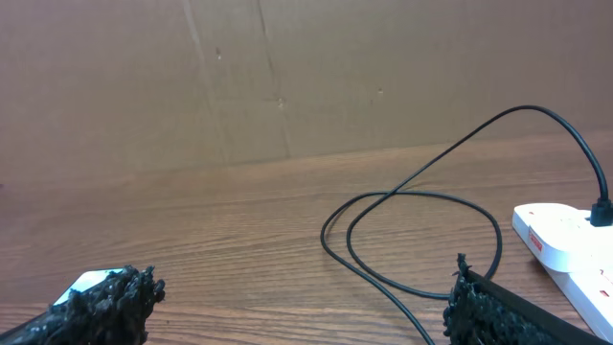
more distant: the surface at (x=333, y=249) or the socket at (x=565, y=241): the surface at (x=333, y=249)
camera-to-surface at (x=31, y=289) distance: 42 centimetres
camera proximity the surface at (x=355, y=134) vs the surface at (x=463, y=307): the surface at (x=463, y=307)
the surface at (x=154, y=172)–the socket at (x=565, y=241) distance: 74 centimetres
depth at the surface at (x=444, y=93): 56 centimetres
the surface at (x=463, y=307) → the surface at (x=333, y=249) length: 30 centimetres
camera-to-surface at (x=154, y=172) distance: 73 centimetres
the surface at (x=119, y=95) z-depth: 67 centimetres
